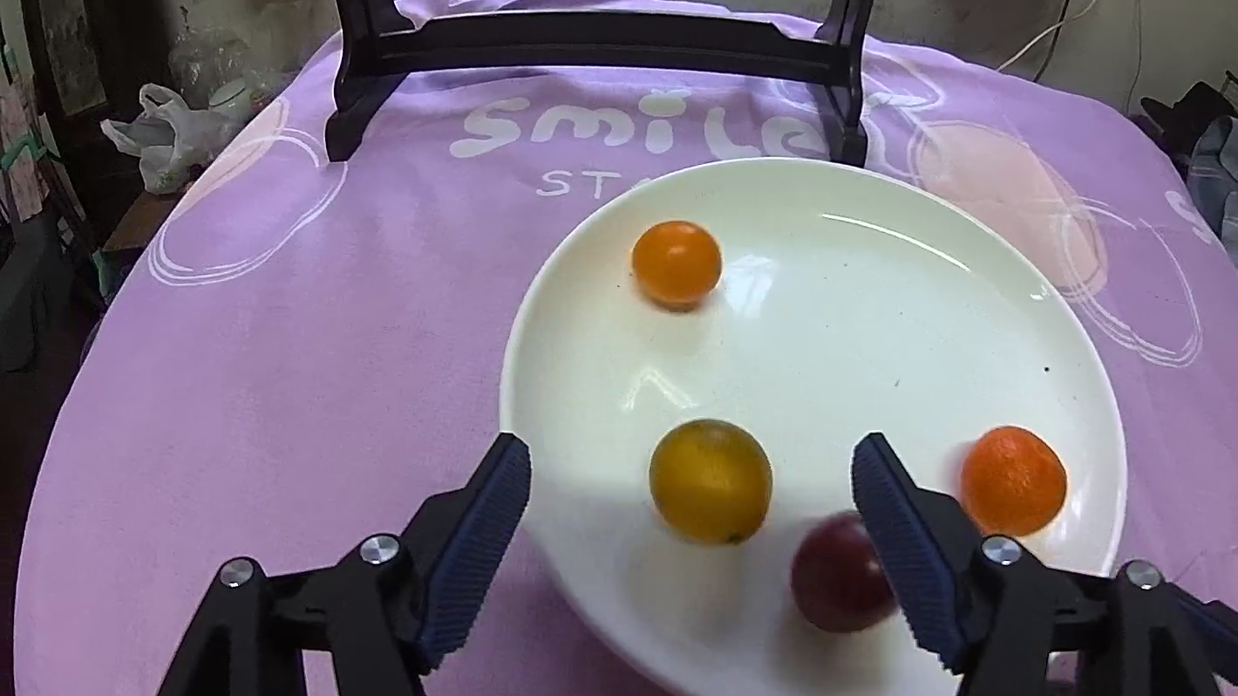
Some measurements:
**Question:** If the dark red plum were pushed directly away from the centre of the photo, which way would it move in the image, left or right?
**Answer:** right

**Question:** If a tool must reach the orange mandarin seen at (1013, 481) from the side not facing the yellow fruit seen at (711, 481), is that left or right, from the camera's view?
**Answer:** right

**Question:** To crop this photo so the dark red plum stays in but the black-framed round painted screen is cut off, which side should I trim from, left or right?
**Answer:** left

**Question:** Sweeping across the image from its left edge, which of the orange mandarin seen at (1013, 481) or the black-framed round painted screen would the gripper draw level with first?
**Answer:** the black-framed round painted screen

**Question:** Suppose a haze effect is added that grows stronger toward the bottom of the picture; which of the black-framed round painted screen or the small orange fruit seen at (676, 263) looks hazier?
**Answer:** the small orange fruit

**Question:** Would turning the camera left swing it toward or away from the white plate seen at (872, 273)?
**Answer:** away from

